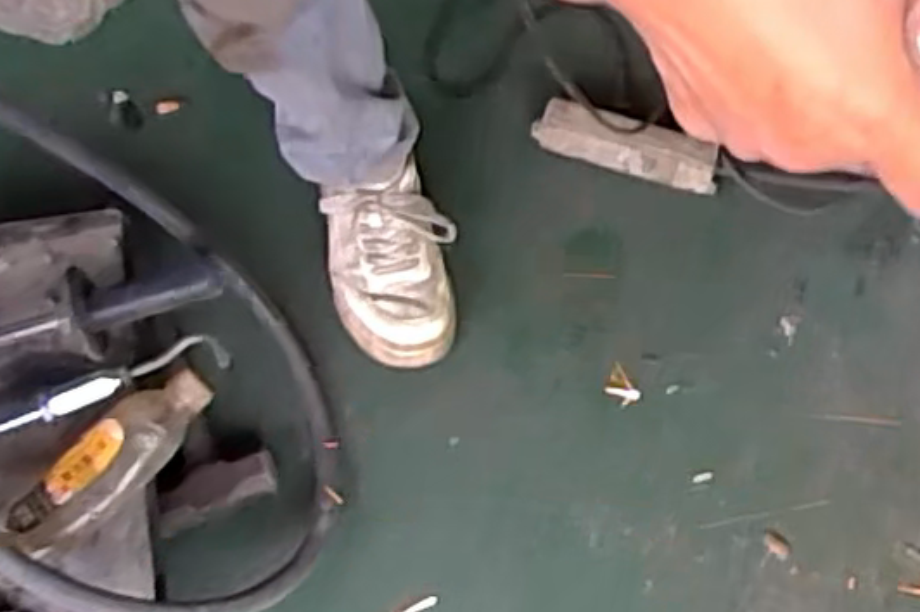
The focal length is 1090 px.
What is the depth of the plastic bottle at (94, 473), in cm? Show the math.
Endpoints: (15, 547), (201, 380)
True size ≈ 19.0 cm
Size in the image = √((201 − 15)² + (547 − 380)²) = 250 px
Depth = focal length × true size ÷ size in the image = 1090 × 19.0 ÷ 250 = 82.8 cm
